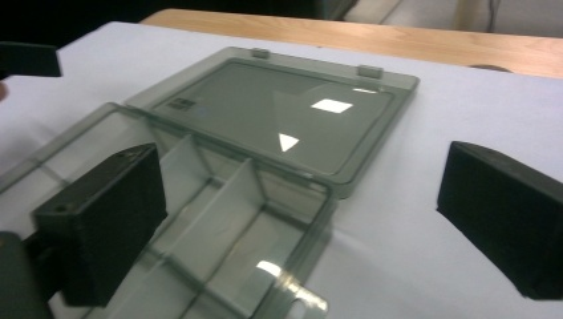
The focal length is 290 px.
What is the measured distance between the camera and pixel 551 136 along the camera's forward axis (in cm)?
17.8

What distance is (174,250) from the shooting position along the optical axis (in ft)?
0.415

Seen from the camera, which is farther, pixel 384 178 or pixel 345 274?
pixel 384 178

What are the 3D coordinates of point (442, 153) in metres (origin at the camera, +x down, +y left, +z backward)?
(-0.004, -0.104, -0.185)

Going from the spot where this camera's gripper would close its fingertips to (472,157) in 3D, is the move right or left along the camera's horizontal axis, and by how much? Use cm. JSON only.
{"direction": "right", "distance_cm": 3.9}

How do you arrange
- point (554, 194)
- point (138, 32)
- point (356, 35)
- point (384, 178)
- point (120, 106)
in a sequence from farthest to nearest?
point (138, 32), point (356, 35), point (120, 106), point (384, 178), point (554, 194)

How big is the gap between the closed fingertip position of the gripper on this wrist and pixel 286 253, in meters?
0.064

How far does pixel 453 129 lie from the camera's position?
7.75 inches

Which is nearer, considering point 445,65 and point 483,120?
point 483,120

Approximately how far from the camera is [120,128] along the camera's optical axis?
23.3cm

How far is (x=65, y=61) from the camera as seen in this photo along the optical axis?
40.6 centimetres

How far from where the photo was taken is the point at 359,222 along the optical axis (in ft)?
0.541

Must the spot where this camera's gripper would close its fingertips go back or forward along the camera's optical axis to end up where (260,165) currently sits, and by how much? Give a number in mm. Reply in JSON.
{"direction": "forward", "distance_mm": 41}

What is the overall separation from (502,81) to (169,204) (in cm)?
25.8

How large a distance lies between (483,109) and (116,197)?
233mm

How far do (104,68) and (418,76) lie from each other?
1.212 feet

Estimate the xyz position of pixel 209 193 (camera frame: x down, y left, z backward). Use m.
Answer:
(0.023, 0.049, -0.197)

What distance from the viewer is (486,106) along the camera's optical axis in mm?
205

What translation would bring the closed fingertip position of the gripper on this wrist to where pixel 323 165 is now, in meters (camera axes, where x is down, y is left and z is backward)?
(-0.002, -0.019, -0.080)

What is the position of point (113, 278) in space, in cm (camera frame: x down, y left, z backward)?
(2.5, 3.5, -6.0)

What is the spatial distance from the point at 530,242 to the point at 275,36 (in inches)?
14.99

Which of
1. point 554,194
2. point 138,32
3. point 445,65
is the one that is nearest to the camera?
point 554,194

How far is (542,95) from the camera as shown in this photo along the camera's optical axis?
20.2 cm

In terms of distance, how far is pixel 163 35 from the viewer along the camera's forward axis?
0.406 metres

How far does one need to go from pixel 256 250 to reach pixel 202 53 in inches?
10.54

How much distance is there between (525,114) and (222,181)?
0.691ft

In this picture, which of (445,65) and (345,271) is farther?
(445,65)
